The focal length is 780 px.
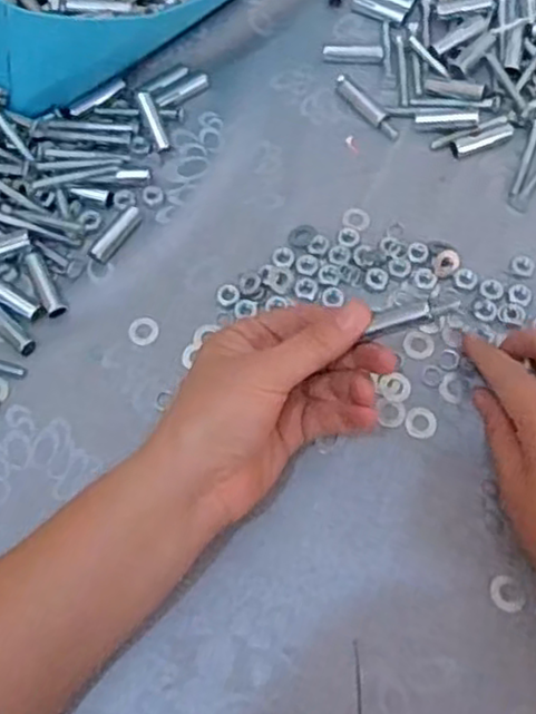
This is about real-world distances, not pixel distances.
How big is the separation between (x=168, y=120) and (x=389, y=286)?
177 mm

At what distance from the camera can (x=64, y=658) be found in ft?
1.076

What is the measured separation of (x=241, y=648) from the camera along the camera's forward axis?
1.239ft

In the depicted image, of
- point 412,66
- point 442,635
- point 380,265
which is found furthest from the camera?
point 412,66

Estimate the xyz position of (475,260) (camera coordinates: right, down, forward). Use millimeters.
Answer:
(120, -56, 451)

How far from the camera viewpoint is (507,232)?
460 mm

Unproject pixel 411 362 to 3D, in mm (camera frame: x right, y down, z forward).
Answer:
(78, 2, 431)

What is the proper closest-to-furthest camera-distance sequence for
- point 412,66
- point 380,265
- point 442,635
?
1. point 442,635
2. point 380,265
3. point 412,66

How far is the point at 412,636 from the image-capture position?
382 mm

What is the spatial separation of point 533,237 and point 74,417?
28.1cm

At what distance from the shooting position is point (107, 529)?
32.8cm

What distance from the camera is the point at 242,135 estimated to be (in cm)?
49.1

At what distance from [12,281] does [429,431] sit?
0.247m

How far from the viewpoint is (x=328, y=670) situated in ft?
1.233

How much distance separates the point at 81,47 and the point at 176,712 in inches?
13.44

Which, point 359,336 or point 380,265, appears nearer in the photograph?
point 359,336

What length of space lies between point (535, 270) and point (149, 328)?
0.222 meters

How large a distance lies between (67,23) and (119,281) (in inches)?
5.72

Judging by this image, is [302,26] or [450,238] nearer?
[450,238]

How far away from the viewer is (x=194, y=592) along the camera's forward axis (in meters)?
0.386

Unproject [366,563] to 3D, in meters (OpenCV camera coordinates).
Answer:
(0.048, 0.099, 0.395)

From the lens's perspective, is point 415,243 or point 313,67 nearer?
point 415,243

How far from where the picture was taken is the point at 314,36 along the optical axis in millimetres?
516
